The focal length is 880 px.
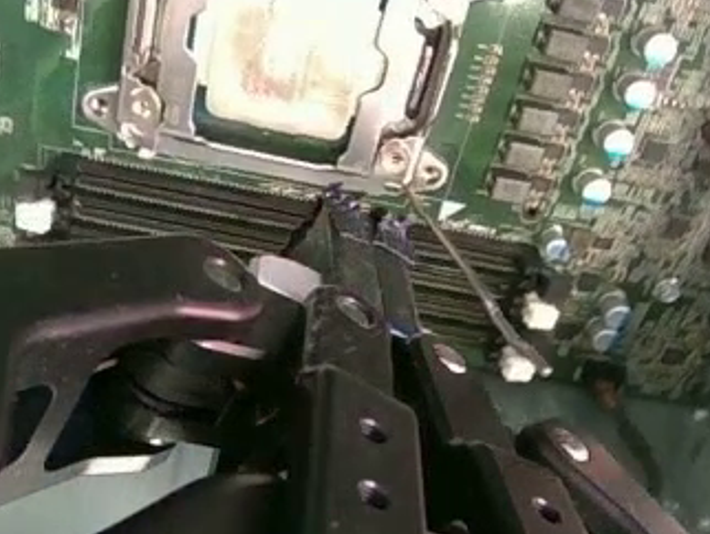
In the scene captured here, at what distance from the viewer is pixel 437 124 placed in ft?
0.80

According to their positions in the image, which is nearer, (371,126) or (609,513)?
(609,513)

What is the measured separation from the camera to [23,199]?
230 millimetres

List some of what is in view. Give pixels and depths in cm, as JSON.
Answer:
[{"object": "seated cpu", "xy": [287, 38], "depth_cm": 22.1}, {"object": "thin metal lever", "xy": [499, 318], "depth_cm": 26.1}, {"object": "cpu cover", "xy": [164, 20], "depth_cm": 21.9}]

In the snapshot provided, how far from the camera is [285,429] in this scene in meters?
0.10

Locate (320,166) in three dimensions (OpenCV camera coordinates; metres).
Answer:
(-0.010, -0.028, 0.243)

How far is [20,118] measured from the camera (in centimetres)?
23.6

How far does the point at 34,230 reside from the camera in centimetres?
23.4

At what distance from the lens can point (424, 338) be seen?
0.421ft

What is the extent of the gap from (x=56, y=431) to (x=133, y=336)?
0.53 inches

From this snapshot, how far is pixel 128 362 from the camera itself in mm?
104

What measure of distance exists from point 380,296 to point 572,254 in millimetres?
147

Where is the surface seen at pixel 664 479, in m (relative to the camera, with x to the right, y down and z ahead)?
(0.090, 0.062, 0.259)

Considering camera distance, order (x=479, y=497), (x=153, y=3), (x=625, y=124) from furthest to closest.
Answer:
(x=625, y=124), (x=153, y=3), (x=479, y=497)

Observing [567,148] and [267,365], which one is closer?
[267,365]

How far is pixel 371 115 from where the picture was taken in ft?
0.77

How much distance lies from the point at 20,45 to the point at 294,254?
0.12 metres

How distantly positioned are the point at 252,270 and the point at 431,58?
0.12 meters
